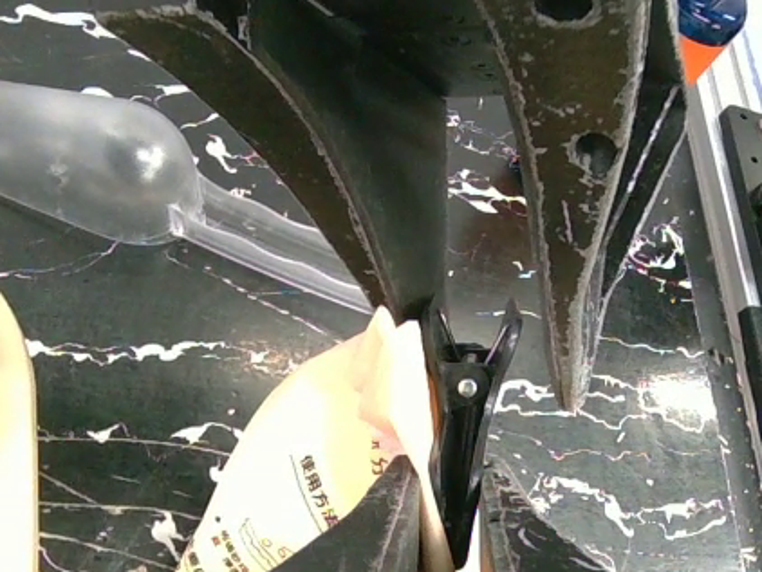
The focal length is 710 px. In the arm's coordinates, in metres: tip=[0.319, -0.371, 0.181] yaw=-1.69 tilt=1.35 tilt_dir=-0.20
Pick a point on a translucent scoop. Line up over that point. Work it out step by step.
Translucent scoop: at (100, 163)
Spot straight below the gripper: (448, 476)
Error right in the image: about -0.112 m
Error up in the image: about 0.162 m
Image right, in the arm's axes = (cos(yaw), sin(yaw)) = (cos(-1.69), sin(-1.69)) = (-0.119, -0.993)
Image up, in the arm's axes = (-sin(yaw), cos(yaw)) = (0.993, -0.119)
Move = error right * image right + error up * image up = -0.112 * (-0.119, -0.993) + 0.162 * (0.993, -0.119) = (0.174, 0.092) m
Goal = tip + move = (0.319, -0.371) + (0.174, 0.092) = (0.493, -0.279) m
Length of the move = sqrt(0.174^2 + 0.092^2) = 0.197 m
Already lined up (within 0.02 m)? 0.197 >= 0.02, so no
